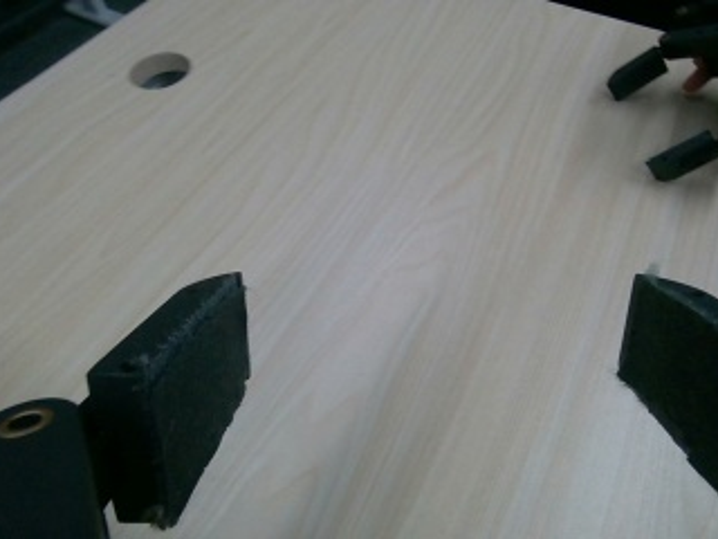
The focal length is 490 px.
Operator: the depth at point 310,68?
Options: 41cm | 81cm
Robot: 41cm
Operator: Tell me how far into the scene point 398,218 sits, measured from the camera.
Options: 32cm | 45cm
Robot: 32cm
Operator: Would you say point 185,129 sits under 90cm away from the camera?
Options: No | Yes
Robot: Yes
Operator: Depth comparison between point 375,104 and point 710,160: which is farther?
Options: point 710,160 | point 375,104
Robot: point 375,104
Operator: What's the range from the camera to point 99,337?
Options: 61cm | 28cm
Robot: 28cm
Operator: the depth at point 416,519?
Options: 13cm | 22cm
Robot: 22cm
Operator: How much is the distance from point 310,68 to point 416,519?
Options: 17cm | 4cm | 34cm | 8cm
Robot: 34cm
